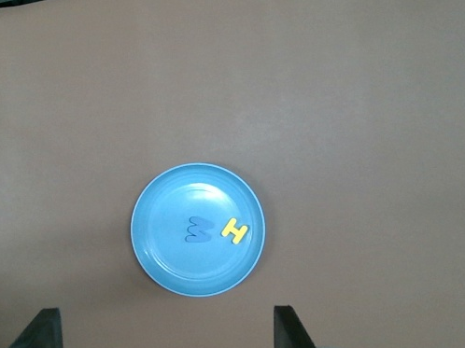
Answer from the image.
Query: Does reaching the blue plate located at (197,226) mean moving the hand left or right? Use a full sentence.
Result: Measured against the claw, the blue plate located at (197,226) lies right.
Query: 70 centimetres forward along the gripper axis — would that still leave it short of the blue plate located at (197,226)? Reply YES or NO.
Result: NO
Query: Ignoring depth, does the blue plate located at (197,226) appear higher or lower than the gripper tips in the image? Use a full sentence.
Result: The blue plate located at (197,226) is higher in the image.
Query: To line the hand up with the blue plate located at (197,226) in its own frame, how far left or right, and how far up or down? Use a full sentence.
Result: Aligning the claw with the blue plate located at (197,226) in the gripper's own frame takes 2.2 centimetres to the right and 5.3 centimetres down.
